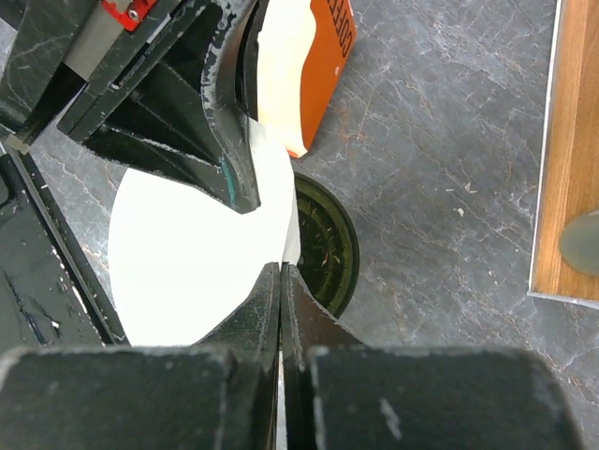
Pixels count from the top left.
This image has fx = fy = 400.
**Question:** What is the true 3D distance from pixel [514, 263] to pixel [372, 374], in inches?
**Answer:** Somewhere around 16.1 inches.

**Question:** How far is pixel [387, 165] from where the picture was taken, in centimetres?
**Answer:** Around 40.4 centimetres.

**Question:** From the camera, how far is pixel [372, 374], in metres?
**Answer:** It's roughly 0.033 metres from the lens.

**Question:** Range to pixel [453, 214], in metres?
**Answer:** Close to 0.397 metres.

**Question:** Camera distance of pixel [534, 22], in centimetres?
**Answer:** It's about 40.3 centimetres away.

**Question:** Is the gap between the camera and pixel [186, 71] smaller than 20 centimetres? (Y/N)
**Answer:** Y.

